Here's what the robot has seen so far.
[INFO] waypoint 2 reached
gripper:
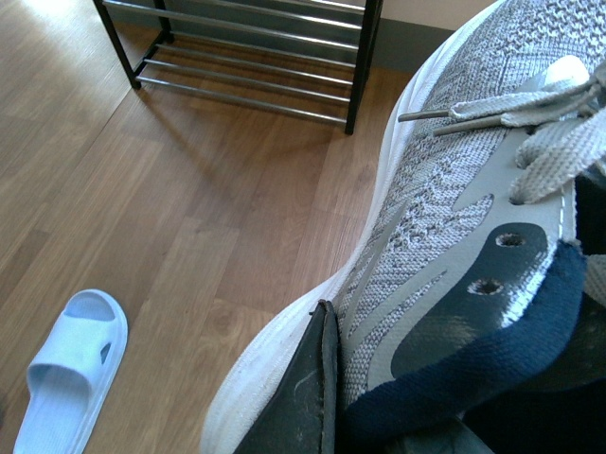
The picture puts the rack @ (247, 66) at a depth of 935mm.
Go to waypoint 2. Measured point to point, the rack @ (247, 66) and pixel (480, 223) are 966mm apart.
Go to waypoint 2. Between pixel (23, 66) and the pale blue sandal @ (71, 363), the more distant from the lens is pixel (23, 66).
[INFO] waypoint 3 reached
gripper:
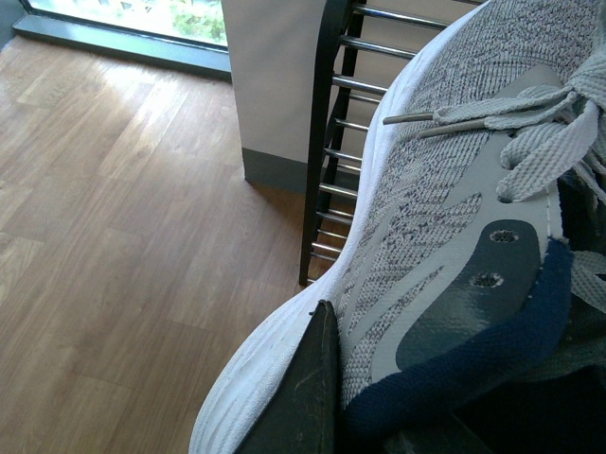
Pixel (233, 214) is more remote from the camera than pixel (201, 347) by 145mm.
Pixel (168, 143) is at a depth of 904mm.
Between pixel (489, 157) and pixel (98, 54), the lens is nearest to pixel (489, 157).
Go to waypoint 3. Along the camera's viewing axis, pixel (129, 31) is 1071mm out.
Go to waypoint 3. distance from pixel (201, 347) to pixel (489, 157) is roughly 650mm
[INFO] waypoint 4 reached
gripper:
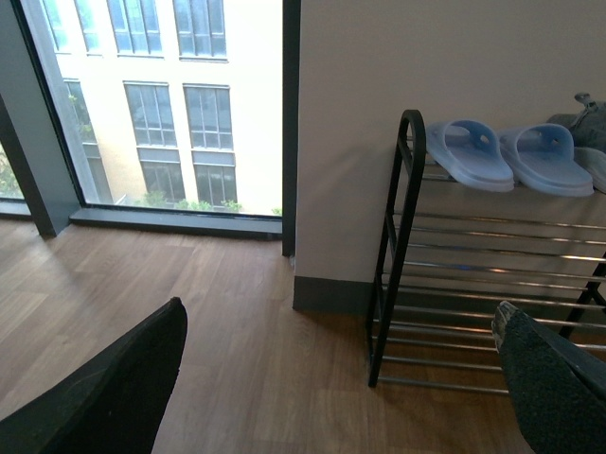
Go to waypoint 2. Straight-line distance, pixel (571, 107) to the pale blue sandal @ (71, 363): 692mm.
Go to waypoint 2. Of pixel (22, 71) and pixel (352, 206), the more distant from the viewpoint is pixel (22, 71).
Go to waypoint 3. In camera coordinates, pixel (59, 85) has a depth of 1000mm.
